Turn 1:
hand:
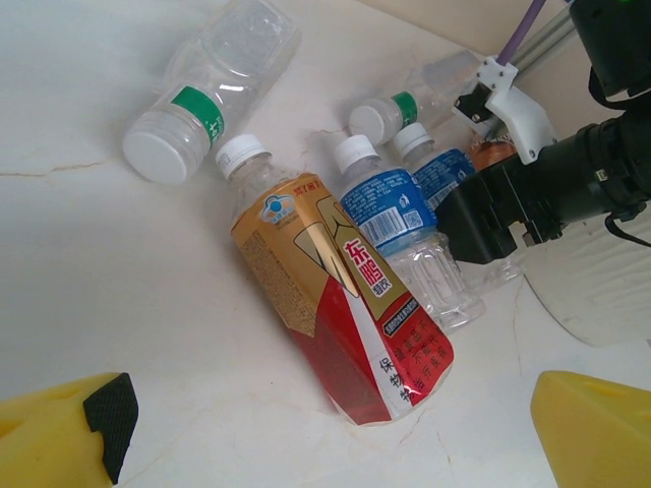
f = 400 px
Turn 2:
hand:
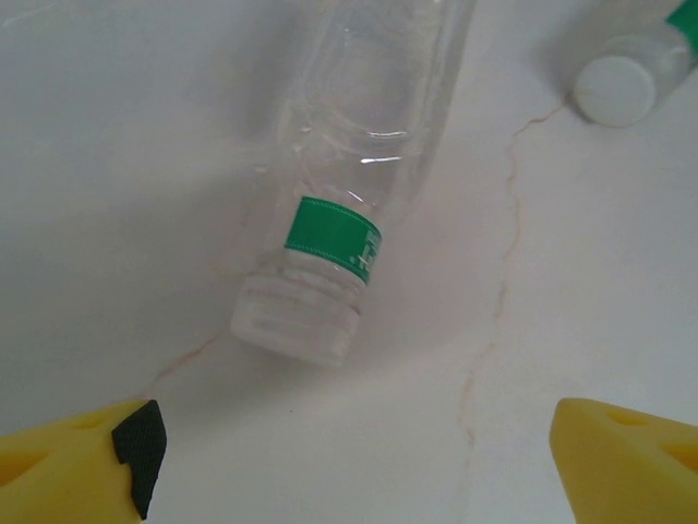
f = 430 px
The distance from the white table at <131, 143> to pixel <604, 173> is 22.8cm.
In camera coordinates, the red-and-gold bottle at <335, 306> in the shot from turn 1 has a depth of 20.7cm.
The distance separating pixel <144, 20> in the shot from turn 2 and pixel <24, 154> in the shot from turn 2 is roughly 8.2cm.
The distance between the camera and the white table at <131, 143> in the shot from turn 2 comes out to 17.9cm.
